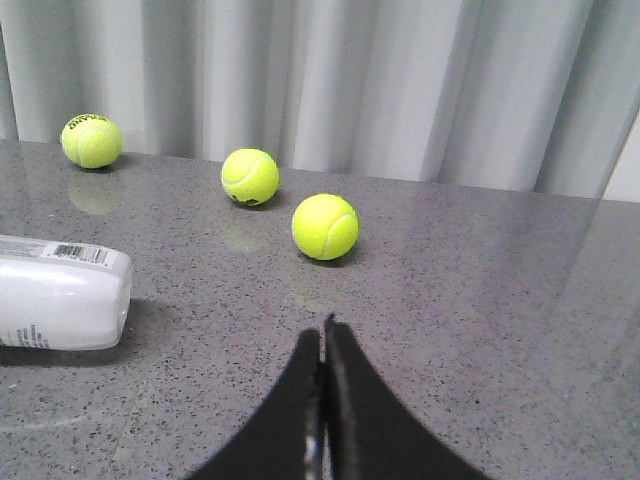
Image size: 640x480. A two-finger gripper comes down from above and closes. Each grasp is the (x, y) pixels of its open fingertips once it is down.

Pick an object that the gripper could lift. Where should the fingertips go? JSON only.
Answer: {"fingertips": [[285, 226], [365, 235]]}

